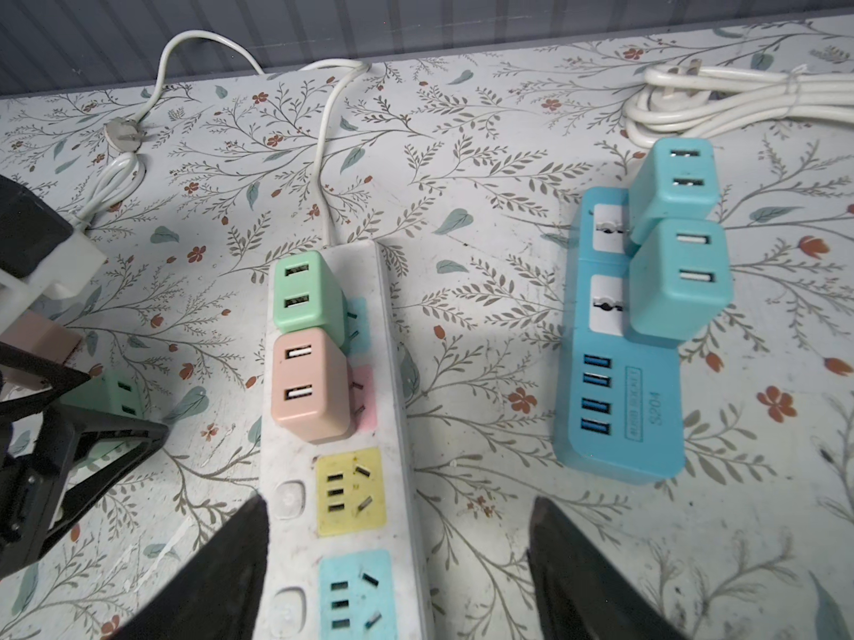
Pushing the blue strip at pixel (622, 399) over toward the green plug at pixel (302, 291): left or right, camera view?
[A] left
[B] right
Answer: [A] left
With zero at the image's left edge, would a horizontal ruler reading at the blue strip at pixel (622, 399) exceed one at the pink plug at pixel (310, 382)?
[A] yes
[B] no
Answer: [A] yes
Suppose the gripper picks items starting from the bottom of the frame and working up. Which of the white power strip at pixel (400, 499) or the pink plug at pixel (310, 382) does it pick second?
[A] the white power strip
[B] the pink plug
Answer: [B] the pink plug
